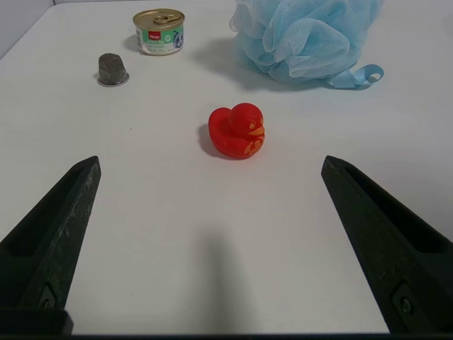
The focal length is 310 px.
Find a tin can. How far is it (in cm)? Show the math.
Location: (160, 22)
Opposite edges: (136, 32), (183, 32)
Apparent size = 183 - 136 = 47 px
Physical size ≈ 5.8 cm
Distance = focal length * physical size / apparent size = 310 * 5.8 / 47 = 38.3 cm
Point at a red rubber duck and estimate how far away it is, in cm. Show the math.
Location: (235, 125)
Opposite edges: (210, 138), (262, 126)
Apparent size = sqrt((262 - 210)^2 + (138 - 126)^2) = 53 px
Physical size ≈ 4.3 cm
Distance = focal length * physical size / apparent size = 310 * 4.3 / 53 = 25.2 cm
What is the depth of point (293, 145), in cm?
26.4
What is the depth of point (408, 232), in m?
0.083
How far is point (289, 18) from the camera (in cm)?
27.0
